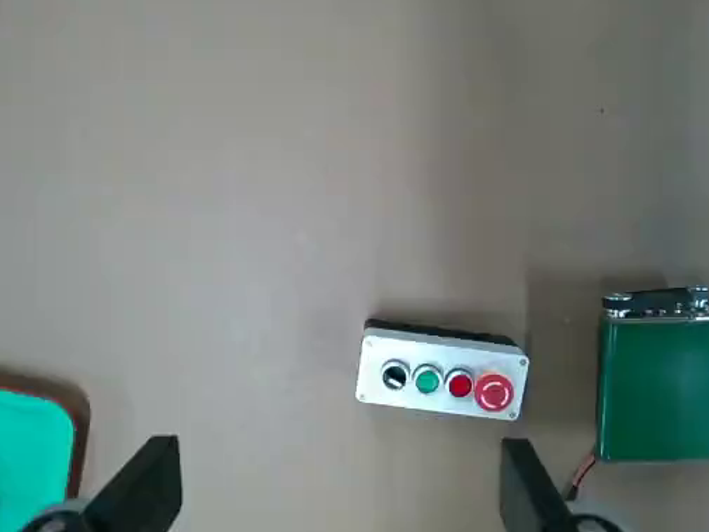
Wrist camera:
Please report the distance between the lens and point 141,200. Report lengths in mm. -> 598mm
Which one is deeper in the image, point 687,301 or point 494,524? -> Point 494,524
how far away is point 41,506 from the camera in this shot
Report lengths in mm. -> 651mm
